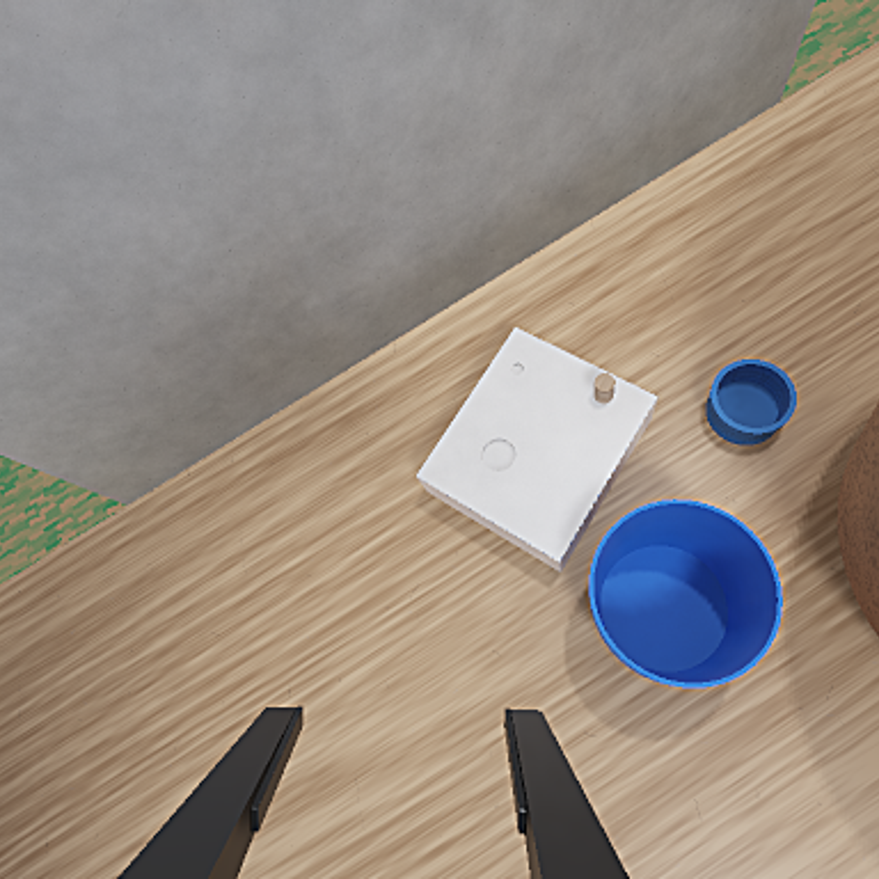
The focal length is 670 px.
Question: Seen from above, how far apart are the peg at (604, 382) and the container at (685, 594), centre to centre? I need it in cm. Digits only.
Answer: 11.6

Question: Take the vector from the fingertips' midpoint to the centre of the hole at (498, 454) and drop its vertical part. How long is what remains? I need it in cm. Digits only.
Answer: 12.7

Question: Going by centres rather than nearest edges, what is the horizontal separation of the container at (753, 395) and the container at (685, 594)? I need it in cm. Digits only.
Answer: 12.6

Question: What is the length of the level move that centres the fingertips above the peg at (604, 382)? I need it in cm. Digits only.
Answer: 17.0

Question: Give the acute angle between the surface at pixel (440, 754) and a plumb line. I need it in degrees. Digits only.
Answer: 90

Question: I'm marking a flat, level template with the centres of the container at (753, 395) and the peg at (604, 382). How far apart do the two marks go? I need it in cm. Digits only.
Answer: 8.2

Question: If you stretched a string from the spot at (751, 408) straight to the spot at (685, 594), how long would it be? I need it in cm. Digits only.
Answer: 11.6

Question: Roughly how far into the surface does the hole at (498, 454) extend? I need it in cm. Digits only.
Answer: 0.4

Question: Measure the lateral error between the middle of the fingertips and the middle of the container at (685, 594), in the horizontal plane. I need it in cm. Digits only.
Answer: 9.7

